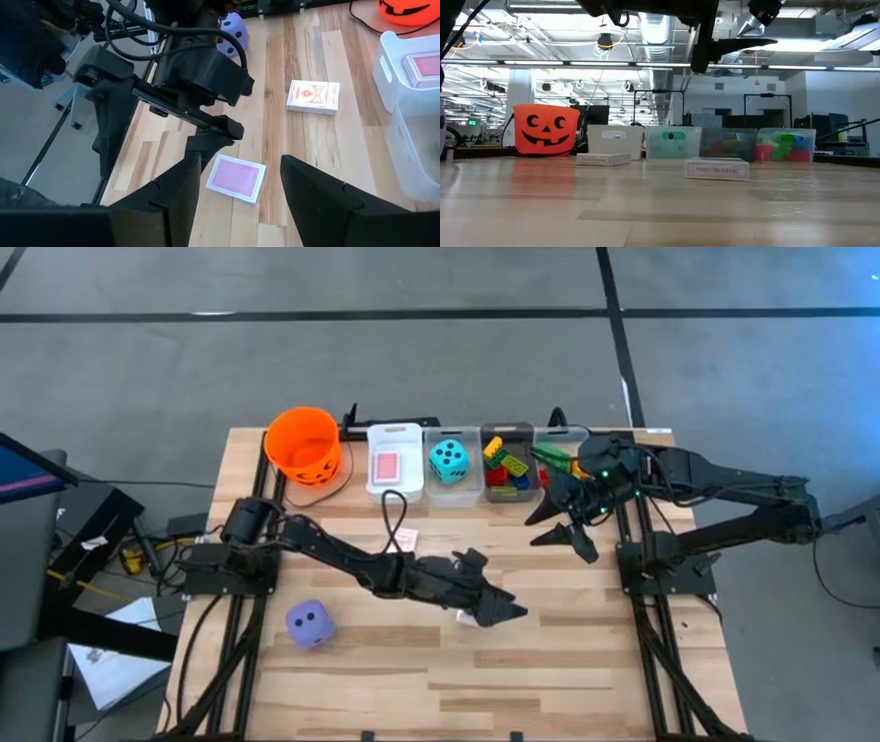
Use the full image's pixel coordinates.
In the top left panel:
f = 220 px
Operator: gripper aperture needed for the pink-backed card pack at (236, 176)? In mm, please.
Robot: ~93 mm.
